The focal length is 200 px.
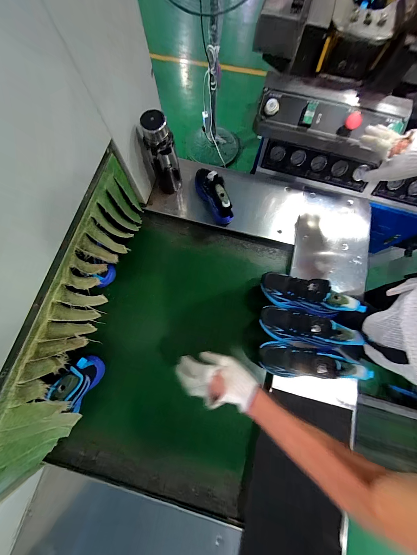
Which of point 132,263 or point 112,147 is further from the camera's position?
point 132,263

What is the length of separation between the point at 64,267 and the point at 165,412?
50.0 cm

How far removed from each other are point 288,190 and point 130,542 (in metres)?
1.15

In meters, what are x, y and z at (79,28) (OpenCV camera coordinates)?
(-0.273, -0.526, 0.430)

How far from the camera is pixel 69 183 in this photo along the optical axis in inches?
17.78

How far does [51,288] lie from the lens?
42.8 cm

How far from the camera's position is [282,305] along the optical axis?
1.987 ft

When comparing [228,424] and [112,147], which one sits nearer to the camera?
[112,147]

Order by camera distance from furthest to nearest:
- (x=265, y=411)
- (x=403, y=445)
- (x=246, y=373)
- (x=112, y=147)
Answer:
1. (x=403, y=445)
2. (x=112, y=147)
3. (x=246, y=373)
4. (x=265, y=411)

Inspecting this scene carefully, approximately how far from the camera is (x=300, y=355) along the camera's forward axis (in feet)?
1.71

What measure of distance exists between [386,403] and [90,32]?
5.283 feet

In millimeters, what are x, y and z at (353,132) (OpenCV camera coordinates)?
(410, -413, 577)

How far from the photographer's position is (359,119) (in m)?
0.57

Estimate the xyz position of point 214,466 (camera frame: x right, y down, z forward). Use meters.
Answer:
(0.016, 0.518, 0.557)

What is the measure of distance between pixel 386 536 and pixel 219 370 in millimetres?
286

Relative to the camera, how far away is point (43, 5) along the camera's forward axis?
0.906 feet

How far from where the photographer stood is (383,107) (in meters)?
0.57

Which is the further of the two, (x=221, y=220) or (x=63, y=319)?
(x=221, y=220)

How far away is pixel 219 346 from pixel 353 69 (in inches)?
34.73

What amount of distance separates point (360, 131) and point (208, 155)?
3.976 ft

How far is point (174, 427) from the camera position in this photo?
60.1 centimetres

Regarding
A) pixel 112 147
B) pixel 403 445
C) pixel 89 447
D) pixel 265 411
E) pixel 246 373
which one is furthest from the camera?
pixel 403 445

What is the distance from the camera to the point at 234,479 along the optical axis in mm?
545
